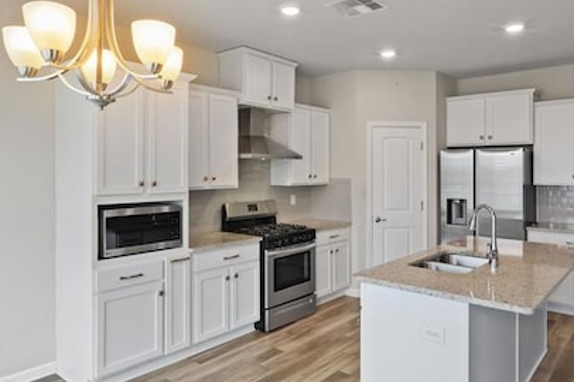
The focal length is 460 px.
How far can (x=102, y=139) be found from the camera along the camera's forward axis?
307cm

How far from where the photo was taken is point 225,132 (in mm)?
4265

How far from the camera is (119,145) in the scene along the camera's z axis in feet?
10.4

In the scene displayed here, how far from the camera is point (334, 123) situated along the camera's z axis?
5.52m

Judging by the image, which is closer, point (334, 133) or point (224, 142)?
point (224, 142)

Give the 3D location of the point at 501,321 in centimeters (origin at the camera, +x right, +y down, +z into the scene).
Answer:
(119, 73, 248)

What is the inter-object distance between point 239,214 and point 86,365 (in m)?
2.13

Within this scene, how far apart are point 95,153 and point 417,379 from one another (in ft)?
7.88

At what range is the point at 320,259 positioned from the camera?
492 cm

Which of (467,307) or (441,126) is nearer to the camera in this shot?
(467,307)

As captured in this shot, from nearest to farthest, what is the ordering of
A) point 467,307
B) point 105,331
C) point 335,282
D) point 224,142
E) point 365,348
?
1. point 467,307
2. point 365,348
3. point 105,331
4. point 224,142
5. point 335,282

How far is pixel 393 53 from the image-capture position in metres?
4.60

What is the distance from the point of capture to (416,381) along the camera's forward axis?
2317 millimetres

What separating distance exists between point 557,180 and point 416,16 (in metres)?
2.57

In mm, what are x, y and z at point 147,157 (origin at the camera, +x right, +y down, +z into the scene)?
(-1004, -234, 3337)

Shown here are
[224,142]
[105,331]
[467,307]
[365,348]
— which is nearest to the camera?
[467,307]

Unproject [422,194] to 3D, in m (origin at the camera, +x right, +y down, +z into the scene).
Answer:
(1.56, 0.05, 5.28)

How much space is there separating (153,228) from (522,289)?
7.97 feet

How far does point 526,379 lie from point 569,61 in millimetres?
3549

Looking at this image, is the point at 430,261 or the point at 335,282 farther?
the point at 335,282

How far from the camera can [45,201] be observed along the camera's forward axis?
131 inches

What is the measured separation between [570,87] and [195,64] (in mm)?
4017

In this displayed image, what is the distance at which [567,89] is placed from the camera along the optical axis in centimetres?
506
